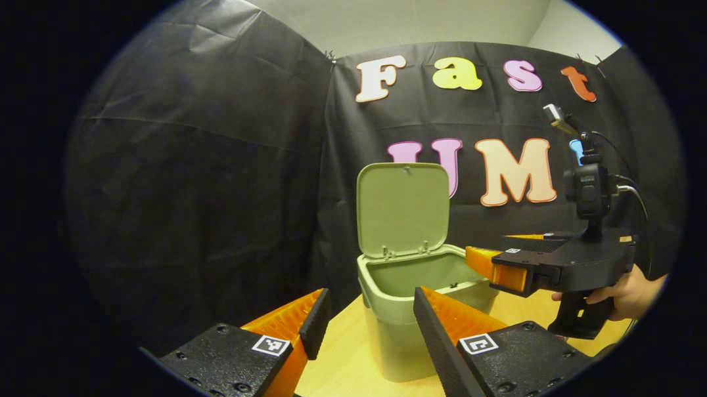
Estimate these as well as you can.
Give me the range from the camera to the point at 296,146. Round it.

About 0.80 meters.

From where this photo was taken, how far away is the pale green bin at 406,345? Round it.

About 0.22 meters.

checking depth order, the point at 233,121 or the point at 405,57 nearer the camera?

The point at 233,121.

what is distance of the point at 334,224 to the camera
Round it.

About 1.00 meters.

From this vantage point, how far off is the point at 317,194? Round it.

About 0.96 meters.

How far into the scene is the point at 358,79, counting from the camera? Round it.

About 0.93 meters.

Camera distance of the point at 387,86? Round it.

About 0.86 meters.

